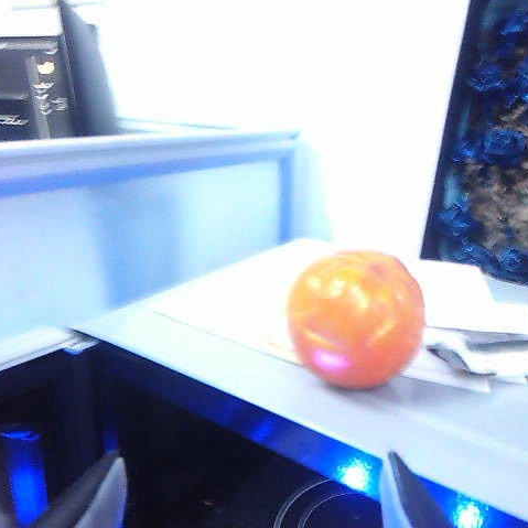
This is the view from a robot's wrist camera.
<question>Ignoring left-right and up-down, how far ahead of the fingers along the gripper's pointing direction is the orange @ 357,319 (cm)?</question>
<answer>13.5 centimeters.</answer>
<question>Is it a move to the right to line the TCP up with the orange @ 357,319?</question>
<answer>Yes.</answer>
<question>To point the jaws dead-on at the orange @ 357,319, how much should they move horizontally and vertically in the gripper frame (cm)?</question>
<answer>3.4 centimeters to the right / 7.2 centimeters down.</answer>
